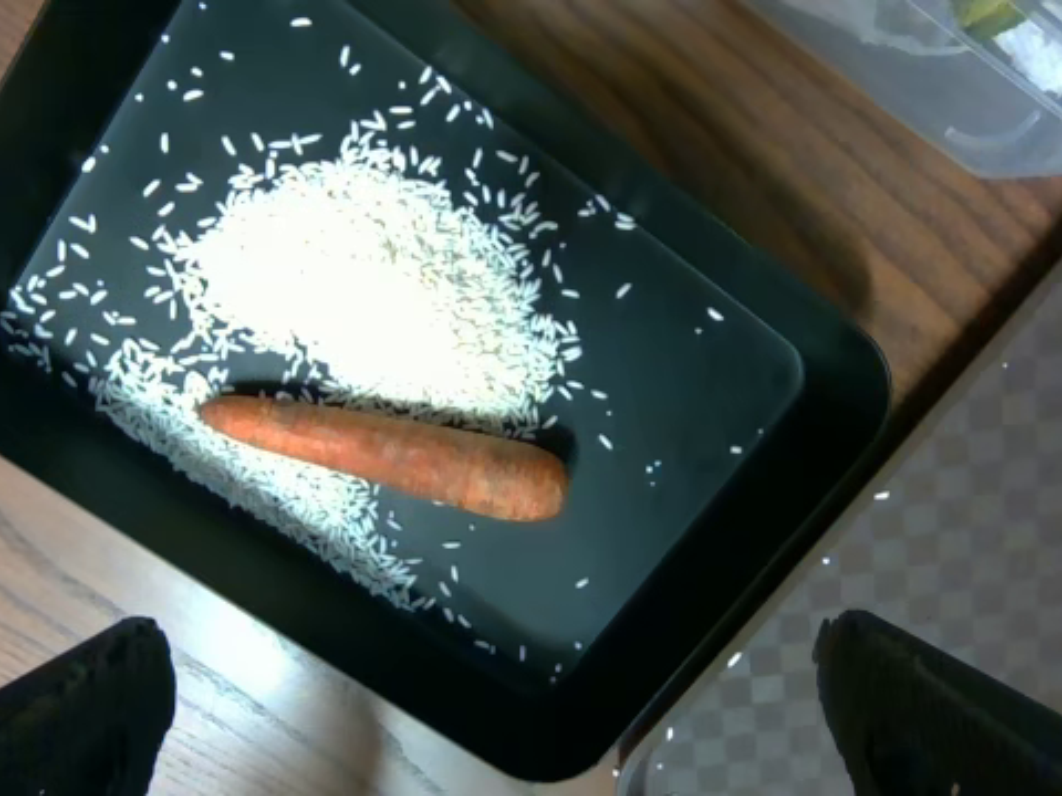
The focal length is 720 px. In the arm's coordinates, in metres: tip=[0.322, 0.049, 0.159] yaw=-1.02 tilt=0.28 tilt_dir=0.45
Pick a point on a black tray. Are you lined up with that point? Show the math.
Black tray: pixel (698, 540)
Where the gripper would land: (475, 411)
Offset right in the picture ~ 0.083 m
Offset up in the picture ~ -0.047 m
Picture right, in the arm's axes = (cos(yaw), sin(yaw)) = (cos(-1.02), sin(-1.02)) = (0.523, -0.852)
Picture up, in the arm's axes = (-sin(yaw), cos(yaw)) = (0.852, 0.523)
Move = offset right * picture right + offset up * picture up = 0.083 * (0.523, -0.852) + (-0.047) * (0.852, 0.523) = (0.003, -0.095) m
Goal = tip + move = (0.322, 0.049) + (0.003, -0.095) = (0.325, -0.046) m
Distance to move = sqrt(0.003**2 + (-0.095)**2) = 0.095 m
Lined up (within 0.02 m)? 0.095 >= 0.02, so no
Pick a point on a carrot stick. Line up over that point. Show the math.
Carrot stick: pixel (492, 476)
Where the gripper would land: (475, 411)
Offset right in the picture ~ 0.007 m
Offset up in the picture ~ -0.018 m
Picture right, in the arm's axes = (cos(yaw), sin(yaw)) = (cos(-1.02), sin(-1.02)) = (0.523, -0.852)
Picture up, in the arm's axes = (-sin(yaw), cos(yaw)) = (0.852, 0.523)
Move = offset right * picture right + offset up * picture up = 0.007 * (0.523, -0.852) + (-0.018) * (0.852, 0.523) = (-0.012, -0.015) m
Goal = tip + move = (0.322, 0.049) + (-0.012, -0.015) = (0.310, 0.034) m
Distance to move = sqrt((-0.012)**2 + (-0.015)**2) = 0.019 m
Lined up to begin with (within 0.02 m)? 0.019 < 0.02, so yes
